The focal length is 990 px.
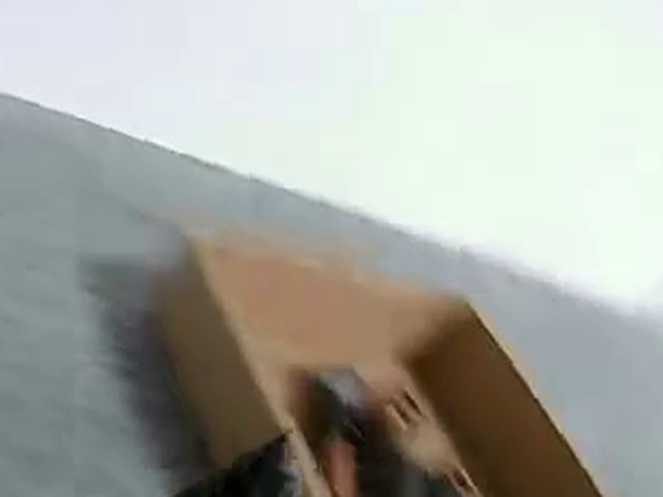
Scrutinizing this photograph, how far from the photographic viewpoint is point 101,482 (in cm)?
29.8

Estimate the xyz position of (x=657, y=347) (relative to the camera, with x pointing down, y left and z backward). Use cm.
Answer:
(6.8, -22.5, -68.1)

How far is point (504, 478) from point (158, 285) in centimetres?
17.6

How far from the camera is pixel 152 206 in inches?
17.92

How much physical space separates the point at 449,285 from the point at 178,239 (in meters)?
0.187

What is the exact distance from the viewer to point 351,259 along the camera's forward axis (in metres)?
0.525

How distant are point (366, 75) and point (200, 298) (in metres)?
0.197

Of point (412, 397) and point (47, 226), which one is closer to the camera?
point (47, 226)

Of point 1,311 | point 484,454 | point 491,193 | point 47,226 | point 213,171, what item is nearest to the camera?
point 1,311

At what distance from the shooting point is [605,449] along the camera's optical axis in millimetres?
506

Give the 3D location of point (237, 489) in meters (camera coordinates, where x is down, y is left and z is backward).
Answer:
(0.030, 0.012, -0.122)

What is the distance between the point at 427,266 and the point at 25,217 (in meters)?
0.256

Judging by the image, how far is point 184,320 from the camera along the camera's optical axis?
37.9 centimetres

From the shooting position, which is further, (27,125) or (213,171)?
(213,171)

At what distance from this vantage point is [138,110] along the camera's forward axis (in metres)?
0.495

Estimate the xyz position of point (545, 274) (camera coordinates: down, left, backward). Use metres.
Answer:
(0.018, -0.142, -0.656)

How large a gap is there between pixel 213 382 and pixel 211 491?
0.237 m

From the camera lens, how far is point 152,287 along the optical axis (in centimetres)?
40.2

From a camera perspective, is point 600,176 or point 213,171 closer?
point 213,171

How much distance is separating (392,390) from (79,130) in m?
0.194

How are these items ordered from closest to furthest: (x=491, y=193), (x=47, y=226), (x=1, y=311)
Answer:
1. (x=1, y=311)
2. (x=47, y=226)
3. (x=491, y=193)

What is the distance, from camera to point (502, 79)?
21.77 inches

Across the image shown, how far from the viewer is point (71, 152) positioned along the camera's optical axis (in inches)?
17.94
